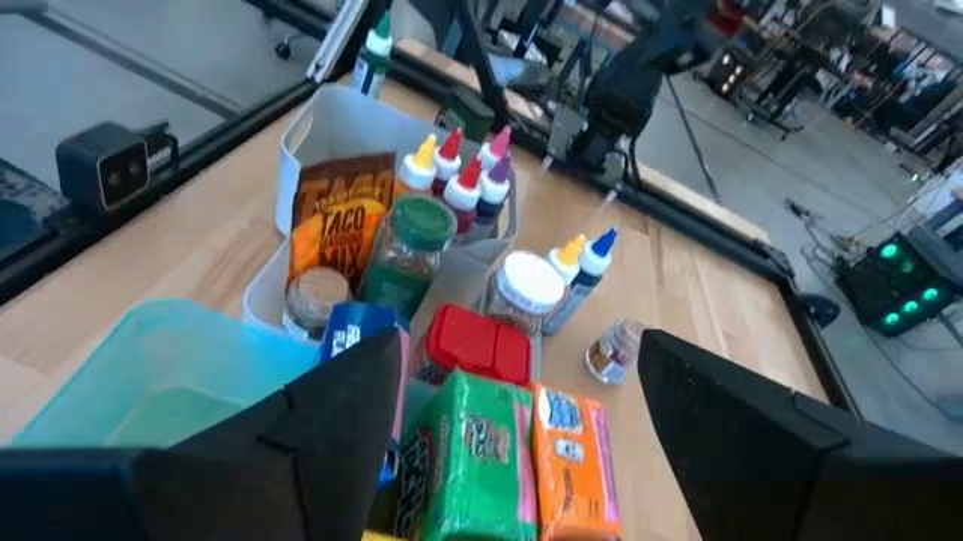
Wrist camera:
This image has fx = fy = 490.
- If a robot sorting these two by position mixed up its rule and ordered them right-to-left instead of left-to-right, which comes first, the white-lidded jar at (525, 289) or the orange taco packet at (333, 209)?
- The white-lidded jar.
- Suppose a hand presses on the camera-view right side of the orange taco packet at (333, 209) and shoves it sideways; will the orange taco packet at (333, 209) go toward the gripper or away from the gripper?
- Away from the gripper.
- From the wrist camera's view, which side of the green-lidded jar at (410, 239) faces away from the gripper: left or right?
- Left.
